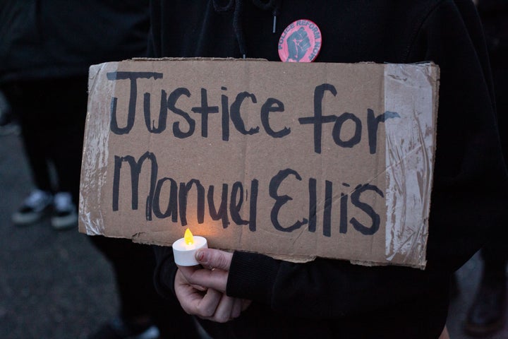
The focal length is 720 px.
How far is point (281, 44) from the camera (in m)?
0.951
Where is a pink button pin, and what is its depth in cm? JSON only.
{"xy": [300, 42], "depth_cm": 93.9}
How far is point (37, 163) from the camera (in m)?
2.387
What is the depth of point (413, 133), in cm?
85.3
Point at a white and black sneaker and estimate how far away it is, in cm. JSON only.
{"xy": [33, 207], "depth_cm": 245.3}
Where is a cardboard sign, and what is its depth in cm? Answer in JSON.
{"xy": [263, 155], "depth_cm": 88.2}
